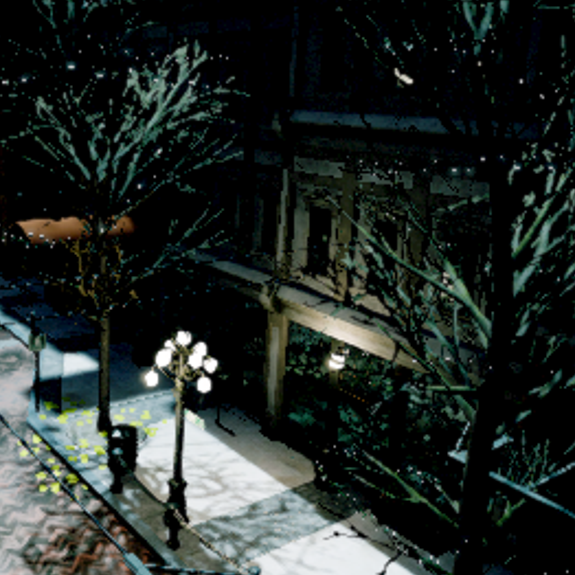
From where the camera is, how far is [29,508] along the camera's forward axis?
13162 millimetres

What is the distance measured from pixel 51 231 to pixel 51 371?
160 inches

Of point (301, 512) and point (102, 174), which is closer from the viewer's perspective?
point (301, 512)

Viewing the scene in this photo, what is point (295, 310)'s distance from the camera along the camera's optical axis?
15.5m

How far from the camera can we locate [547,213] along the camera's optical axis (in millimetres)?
7936

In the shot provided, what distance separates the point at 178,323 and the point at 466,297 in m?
12.4

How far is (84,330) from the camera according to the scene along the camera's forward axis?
22.3 metres

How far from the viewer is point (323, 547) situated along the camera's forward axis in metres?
13.1

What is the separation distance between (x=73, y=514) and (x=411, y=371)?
6.87 m

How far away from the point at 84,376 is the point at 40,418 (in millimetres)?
2762

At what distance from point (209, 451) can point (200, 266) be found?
4722mm

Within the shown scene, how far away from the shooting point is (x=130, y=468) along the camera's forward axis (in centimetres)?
1447

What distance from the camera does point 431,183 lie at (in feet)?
41.8

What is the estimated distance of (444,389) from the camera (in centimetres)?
772

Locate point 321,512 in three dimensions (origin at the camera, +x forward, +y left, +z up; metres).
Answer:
(14.18, -0.49, -4.24)

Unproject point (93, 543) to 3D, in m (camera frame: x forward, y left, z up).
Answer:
(12.48, 3.53, -4.53)

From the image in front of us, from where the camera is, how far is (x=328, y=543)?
1328 cm

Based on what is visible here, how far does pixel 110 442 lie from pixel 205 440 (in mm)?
2471

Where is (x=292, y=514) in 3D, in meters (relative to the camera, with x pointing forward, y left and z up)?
(13.97, 0.04, -4.25)
